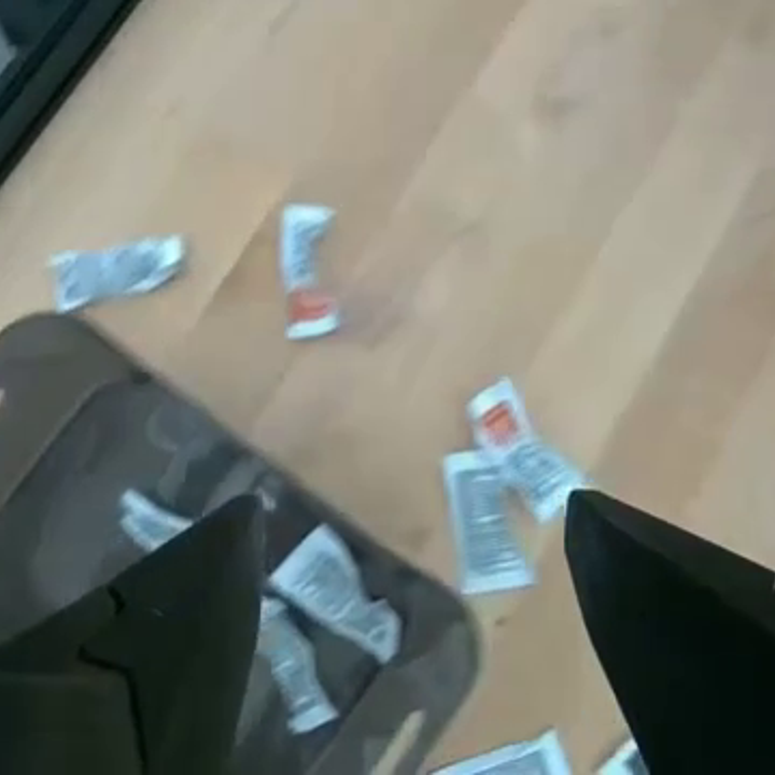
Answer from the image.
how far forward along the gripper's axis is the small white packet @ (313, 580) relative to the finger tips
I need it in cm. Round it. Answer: About 16 cm.
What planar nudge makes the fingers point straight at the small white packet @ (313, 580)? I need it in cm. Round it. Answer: Left 2 cm and down 12 cm.
